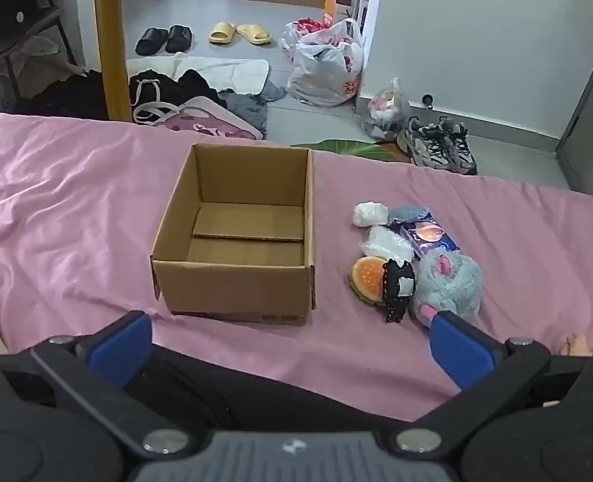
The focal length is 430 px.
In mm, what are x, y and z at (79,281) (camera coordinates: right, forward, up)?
(-259, 470, -51)

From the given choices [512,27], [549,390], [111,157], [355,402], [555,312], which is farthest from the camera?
[512,27]

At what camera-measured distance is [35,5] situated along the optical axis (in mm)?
1126

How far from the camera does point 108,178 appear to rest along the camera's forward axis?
598 millimetres

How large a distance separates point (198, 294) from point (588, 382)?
0.38 metres

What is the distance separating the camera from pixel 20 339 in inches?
15.91

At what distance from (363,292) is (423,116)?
118.4 centimetres

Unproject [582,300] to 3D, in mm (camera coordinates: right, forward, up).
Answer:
(404, 512, -91)

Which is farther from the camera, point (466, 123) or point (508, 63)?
point (466, 123)

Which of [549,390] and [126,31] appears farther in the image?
[126,31]

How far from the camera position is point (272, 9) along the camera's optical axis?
2326 mm

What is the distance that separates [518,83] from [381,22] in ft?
1.96

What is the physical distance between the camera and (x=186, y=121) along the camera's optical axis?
4.217ft

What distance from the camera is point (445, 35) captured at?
1.35 metres

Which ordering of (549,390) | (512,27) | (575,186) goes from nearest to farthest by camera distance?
(549,390) → (512,27) → (575,186)

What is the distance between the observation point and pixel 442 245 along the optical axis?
544 mm

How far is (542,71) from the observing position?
4.535 ft

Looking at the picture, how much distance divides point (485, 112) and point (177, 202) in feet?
4.88

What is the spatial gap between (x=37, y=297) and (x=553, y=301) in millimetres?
662

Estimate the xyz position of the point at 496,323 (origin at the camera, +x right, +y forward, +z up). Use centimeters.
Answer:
(24.9, 49.3, -10.5)

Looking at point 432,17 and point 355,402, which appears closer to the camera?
point 355,402

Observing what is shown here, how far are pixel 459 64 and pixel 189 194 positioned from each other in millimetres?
1313

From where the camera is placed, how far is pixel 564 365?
0.08 metres
